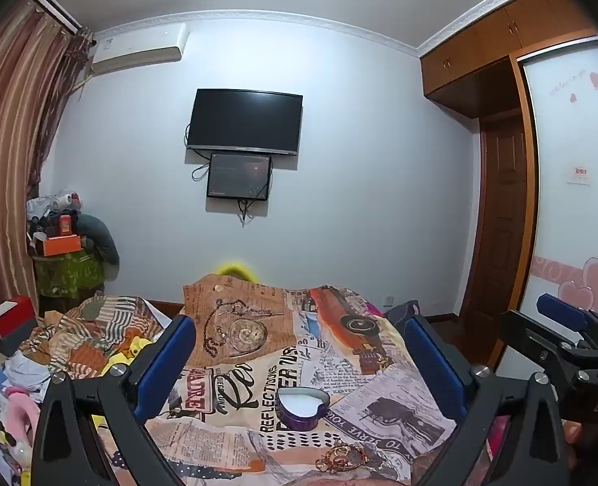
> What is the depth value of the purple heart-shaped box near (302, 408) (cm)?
37.3 cm.
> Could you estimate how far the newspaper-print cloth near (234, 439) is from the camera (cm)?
29.8 cm.
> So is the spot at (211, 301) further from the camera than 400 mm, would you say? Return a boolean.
True
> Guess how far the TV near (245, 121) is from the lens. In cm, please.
146.5 cm.
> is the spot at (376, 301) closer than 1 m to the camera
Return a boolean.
False
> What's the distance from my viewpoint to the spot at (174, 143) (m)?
1.464 m.
